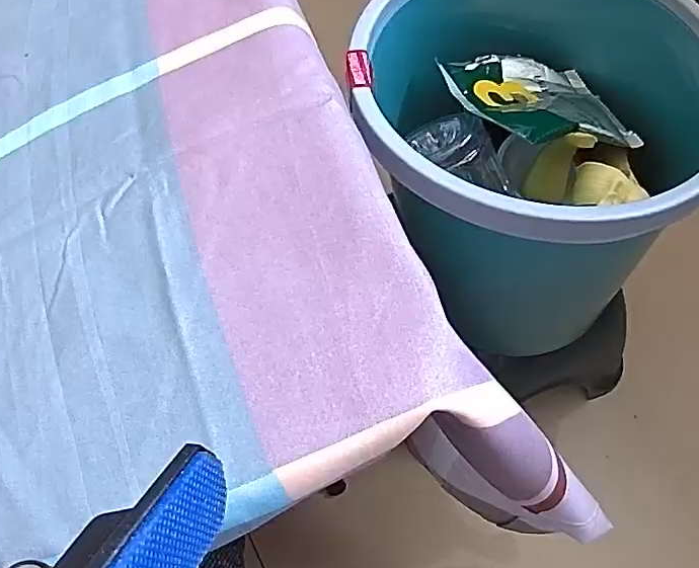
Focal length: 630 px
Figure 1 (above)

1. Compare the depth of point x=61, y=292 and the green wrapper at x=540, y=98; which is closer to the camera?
Point x=61, y=292 is in front.
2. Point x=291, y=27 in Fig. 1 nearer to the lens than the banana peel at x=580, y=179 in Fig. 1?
Yes
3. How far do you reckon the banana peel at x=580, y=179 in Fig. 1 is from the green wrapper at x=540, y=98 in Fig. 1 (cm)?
Straight line: 8.4 cm.
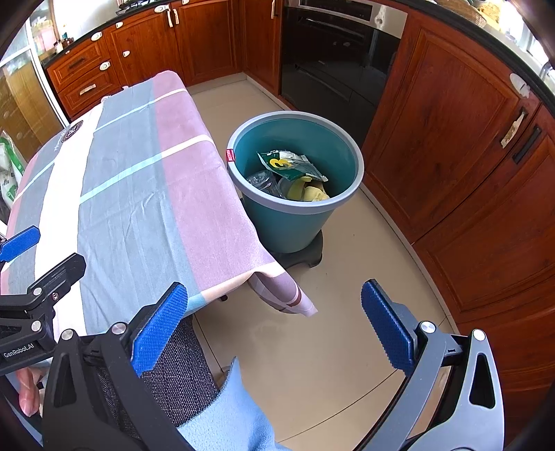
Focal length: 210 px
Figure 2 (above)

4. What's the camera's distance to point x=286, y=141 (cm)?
I'd say 44.7 cm.
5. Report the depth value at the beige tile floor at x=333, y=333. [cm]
It's about 59.6 cm away.
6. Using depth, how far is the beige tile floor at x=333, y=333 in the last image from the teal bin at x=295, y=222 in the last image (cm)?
Around 45.5 cm, point to point.
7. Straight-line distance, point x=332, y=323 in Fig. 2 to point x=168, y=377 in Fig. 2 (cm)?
approx 55.4 cm
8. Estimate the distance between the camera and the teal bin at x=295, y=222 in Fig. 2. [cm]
It's about 35.1 cm away.
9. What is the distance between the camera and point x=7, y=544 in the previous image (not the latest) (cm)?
Maybe 18.9 cm.
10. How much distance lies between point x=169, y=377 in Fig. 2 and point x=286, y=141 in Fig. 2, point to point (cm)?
roughly 47.4 cm
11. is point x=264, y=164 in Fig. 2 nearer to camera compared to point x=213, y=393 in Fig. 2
No
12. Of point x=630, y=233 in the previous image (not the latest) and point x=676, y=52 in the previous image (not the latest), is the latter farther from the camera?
Yes
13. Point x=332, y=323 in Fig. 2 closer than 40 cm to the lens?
No
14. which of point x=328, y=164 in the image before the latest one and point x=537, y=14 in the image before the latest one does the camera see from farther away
Point x=537, y=14 in the image before the latest one is further.
